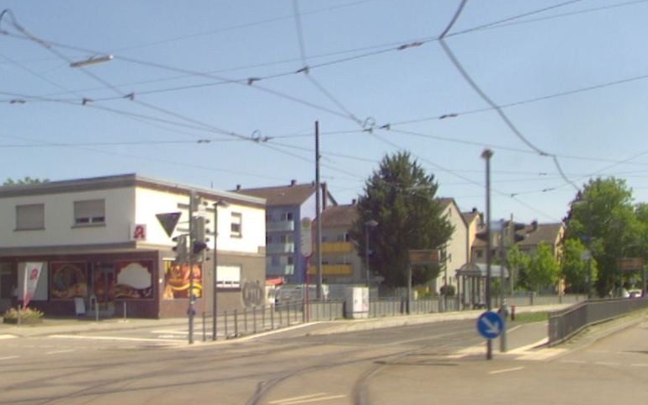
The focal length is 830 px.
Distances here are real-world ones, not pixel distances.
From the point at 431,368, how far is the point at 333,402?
5.89 meters

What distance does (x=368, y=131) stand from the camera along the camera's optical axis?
21881 mm

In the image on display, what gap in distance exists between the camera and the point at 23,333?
99.7 ft

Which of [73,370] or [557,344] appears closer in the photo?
[73,370]

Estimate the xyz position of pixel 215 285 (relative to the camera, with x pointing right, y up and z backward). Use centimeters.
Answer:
(-630, -457, -4706)

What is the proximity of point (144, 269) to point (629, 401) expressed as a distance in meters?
33.1

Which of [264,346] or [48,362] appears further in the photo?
[264,346]

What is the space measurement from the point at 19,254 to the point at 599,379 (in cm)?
3655

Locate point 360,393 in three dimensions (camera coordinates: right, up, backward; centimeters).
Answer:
(54, -283, -1269)

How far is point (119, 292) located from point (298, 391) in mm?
31887

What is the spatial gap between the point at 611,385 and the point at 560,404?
3.08m

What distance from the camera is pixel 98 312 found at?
37023 millimetres

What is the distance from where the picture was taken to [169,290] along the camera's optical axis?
4265 centimetres

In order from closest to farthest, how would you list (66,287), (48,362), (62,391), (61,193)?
(62,391), (48,362), (61,193), (66,287)

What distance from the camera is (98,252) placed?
42.3m

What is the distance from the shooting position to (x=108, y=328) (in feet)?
114

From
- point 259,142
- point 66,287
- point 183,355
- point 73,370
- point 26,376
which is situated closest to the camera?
point 26,376

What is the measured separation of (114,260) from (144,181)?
16.5 ft

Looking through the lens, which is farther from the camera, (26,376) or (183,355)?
(183,355)

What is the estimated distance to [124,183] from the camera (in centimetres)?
4077

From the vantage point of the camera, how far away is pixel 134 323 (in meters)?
38.4

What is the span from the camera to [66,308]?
44146mm

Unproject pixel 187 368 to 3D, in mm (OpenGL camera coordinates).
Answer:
(-2754, -3214, -16270)
